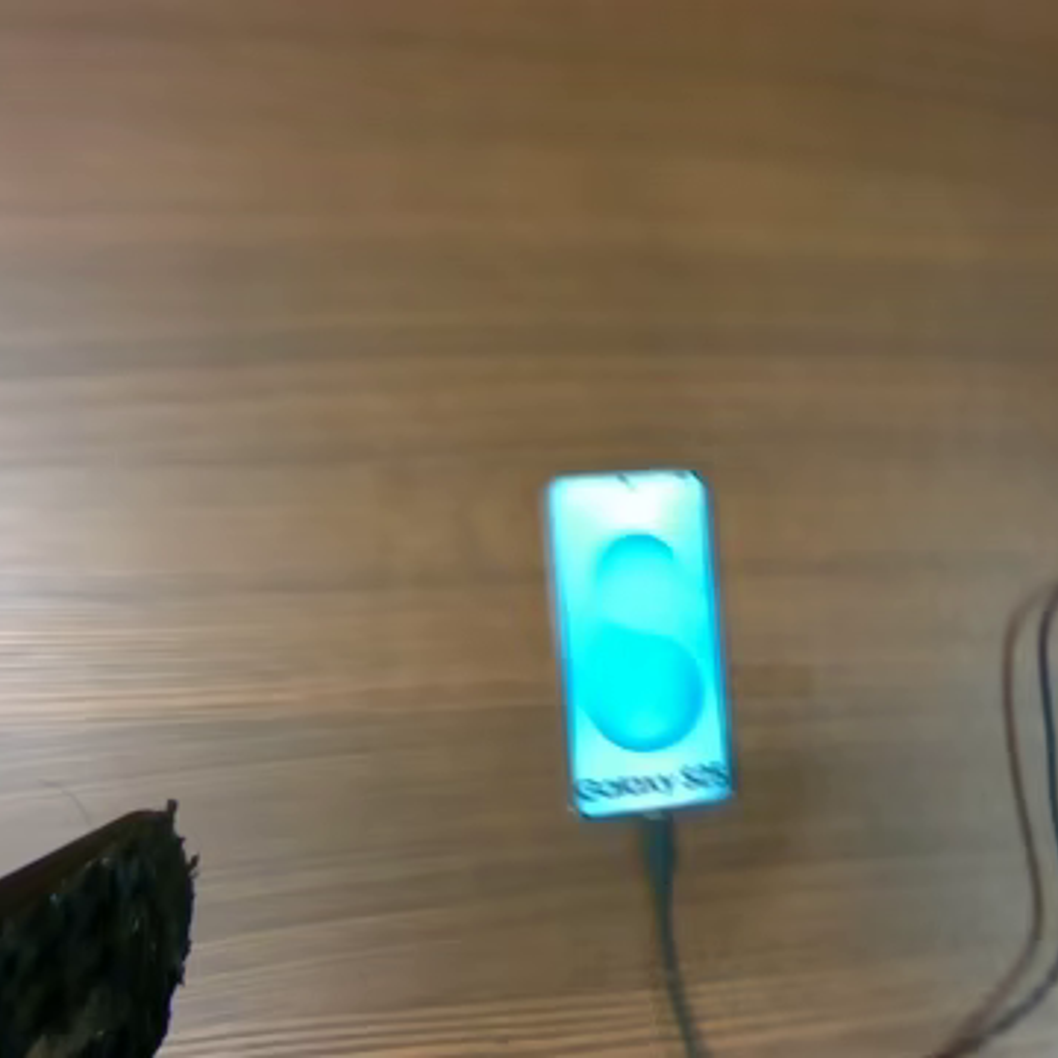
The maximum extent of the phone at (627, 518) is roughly 146 millimetres.
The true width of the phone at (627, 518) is 69 millimetres.
